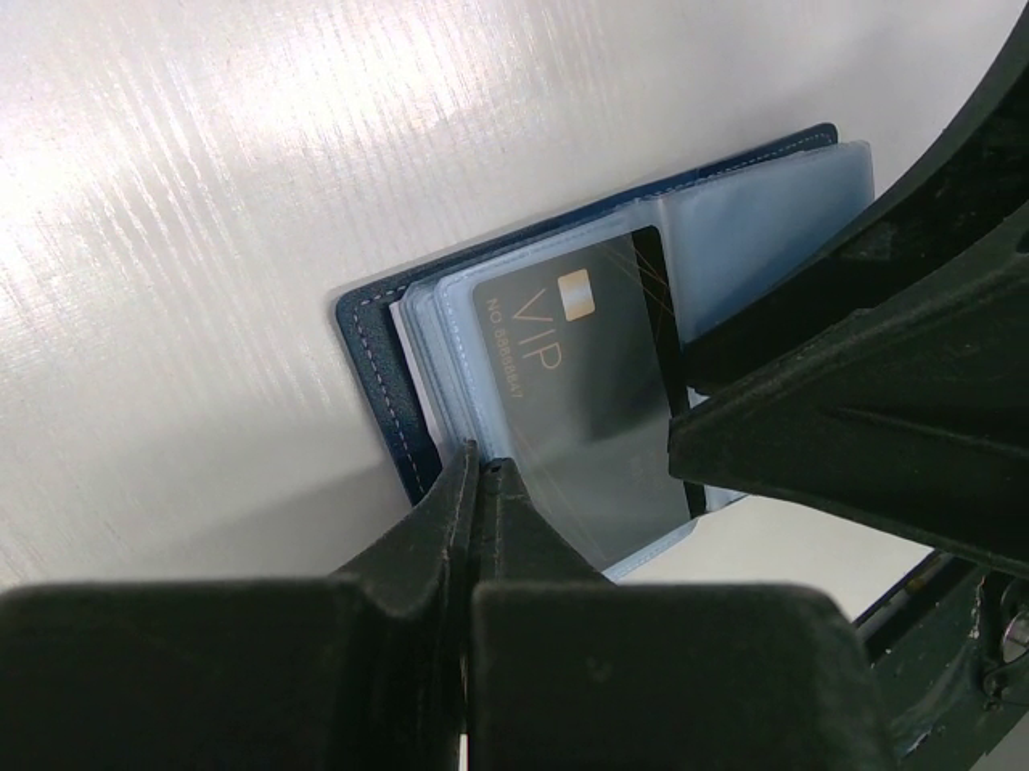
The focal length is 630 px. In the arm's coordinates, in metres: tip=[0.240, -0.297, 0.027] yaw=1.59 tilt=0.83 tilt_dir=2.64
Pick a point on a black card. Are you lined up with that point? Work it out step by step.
Black card: at (576, 325)
Going straight down, the gripper lands at: (470, 459)
Error right in the picture ≈ 0.023 m
Error up in the picture ≈ 0.035 m
Picture right, in the arm's axes = (cos(yaw), sin(yaw)) = (cos(1.59), sin(1.59)) = (-0.019, 1.000)
Picture up, in the arm's axes = (-sin(yaw), cos(yaw)) = (-1.000, -0.019)
Move = error right * picture right + error up * picture up = 0.023 * (-0.019, 1.000) + 0.035 * (-1.000, -0.019) = (-0.035, 0.022) m
New position = tip + move = (0.240, -0.297) + (-0.035, 0.022) = (0.205, -0.275) m
Distance to move = sqrt((-0.035)^2 + 0.022^2) = 0.041 m
Lined up (within 0.02 m)? 0.041 >= 0.02, so no
